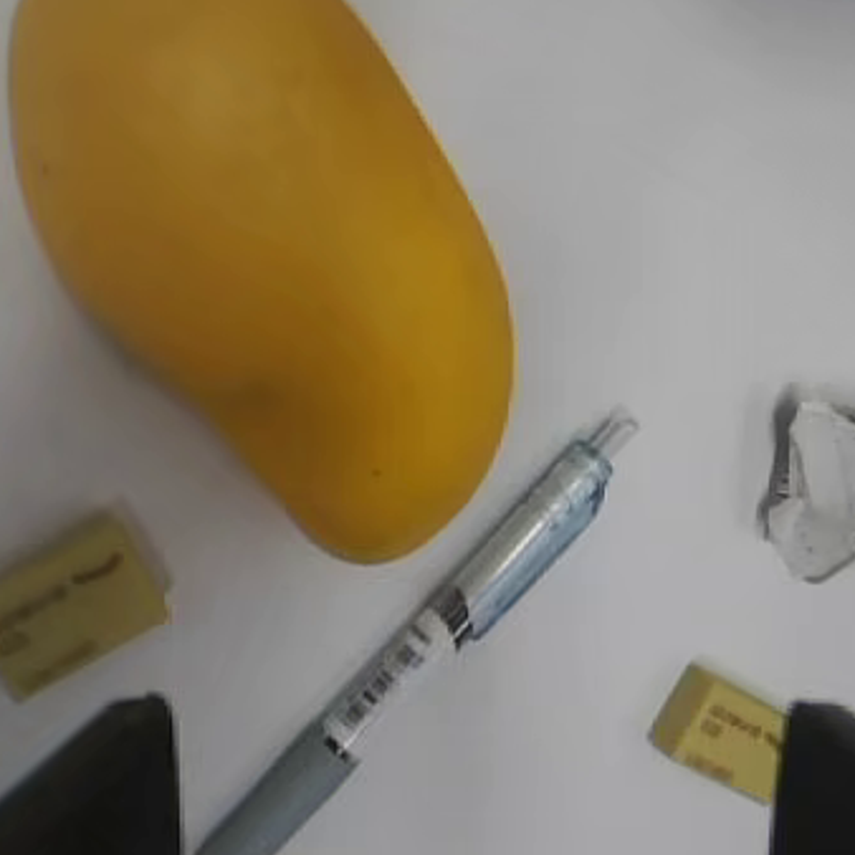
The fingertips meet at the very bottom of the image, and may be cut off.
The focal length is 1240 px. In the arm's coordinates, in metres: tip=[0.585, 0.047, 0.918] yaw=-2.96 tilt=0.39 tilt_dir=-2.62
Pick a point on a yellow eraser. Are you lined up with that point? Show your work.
Yellow eraser: pixel (84, 593)
Going straight down, the gripper lands at: (206, 474)
Gap right in the image ≈ -0.026 m
Gap up in the image ≈ -0.019 m
Image right, in the arm's axes = (cos(yaw), sin(yaw)) = (cos(-2.96), sin(-2.96)) = (-0.984, -0.181)
Image up, in the arm's axes = (-sin(yaw), cos(yaw)) = (0.181, -0.984)
Move = gap right * image right + gap up * image up = -0.026 * (-0.984, -0.181) + (-0.019) * (0.181, -0.984) = (0.022, 0.023) m
Goal = tip + move = (0.585, 0.047) + (0.022, 0.023) = (0.607, 0.070) m
Length of the move = sqrt(0.022^2 + 0.023^2) = 0.032 m
Lined up (within 0.02 m)? 0.032 >= 0.02, so no
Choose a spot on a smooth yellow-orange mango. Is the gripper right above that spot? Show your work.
Smooth yellow-orange mango: pixel (249, 201)
Going straight down, the gripper lands at: (206, 474)
Gap right in the image ≈ 0.000 m
Gap up in the image ≈ 0.056 m
Image right, in the arm's axes = (cos(yaw), sin(yaw)) = (cos(-2.96), sin(-2.96)) = (-0.984, -0.181)
Image up, in the arm's axes = (-sin(yaw), cos(yaw)) = (0.181, -0.984)
Move = gap right * image right + gap up * image up = 0.000 * (-0.984, -0.181) + 0.056 * (0.181, -0.984) = (0.010, -0.055) m
Goal = tip + move = (0.585, 0.047) + (0.010, -0.055) = (0.595, -0.008) m
Length of the move = sqrt(0.010^2 + (-0.055)^2) = 0.056 m
Lined up (within 0.02 m)? 0.056 >= 0.02, so no
